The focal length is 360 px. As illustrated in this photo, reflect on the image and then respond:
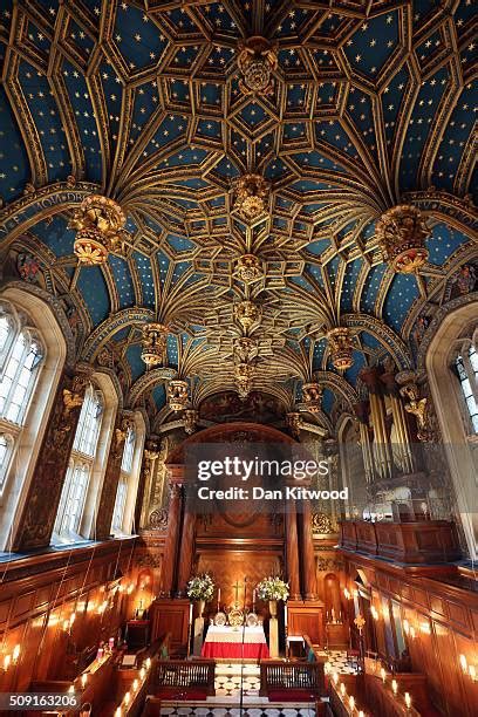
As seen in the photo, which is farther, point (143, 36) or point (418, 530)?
point (418, 530)

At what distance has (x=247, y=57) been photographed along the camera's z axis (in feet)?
21.1

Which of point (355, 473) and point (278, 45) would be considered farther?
point (355, 473)

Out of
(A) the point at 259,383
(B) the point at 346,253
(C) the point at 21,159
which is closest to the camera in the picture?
(C) the point at 21,159

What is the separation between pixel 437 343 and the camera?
10875 millimetres

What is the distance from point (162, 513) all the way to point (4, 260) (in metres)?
15.7

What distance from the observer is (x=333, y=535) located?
19062 millimetres

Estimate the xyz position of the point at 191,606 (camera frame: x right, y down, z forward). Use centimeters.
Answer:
(-209, 1091, 1598)

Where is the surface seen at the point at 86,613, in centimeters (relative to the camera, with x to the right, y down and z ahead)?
(-520, 866, 1234)

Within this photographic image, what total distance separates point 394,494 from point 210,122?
12628mm

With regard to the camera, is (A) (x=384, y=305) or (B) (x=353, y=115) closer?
(B) (x=353, y=115)

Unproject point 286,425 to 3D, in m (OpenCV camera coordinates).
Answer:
(2.86, 4.06, 21.88)

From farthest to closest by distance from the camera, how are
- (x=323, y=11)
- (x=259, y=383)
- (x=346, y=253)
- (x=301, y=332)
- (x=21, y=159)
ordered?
(x=259, y=383), (x=301, y=332), (x=346, y=253), (x=21, y=159), (x=323, y=11)

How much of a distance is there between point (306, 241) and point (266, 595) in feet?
47.9

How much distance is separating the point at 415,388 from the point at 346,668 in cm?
1054

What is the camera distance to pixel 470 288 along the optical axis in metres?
9.65

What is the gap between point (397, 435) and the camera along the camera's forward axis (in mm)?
12375

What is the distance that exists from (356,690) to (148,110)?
15770 millimetres

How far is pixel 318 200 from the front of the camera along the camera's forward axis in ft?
33.0

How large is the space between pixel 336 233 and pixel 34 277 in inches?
346

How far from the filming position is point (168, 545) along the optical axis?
17250 millimetres

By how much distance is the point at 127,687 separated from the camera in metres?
9.69

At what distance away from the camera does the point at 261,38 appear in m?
6.40
